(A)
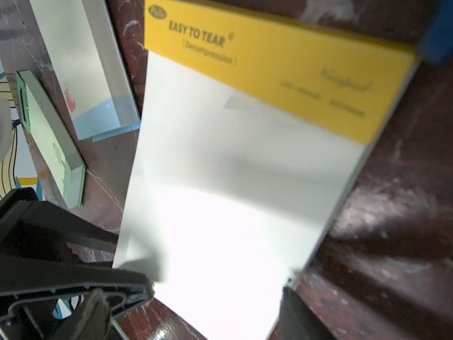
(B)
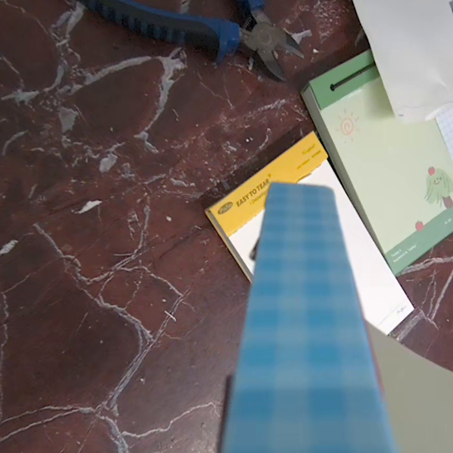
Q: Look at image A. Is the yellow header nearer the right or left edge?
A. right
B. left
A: A
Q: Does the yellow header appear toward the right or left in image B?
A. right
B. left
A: A
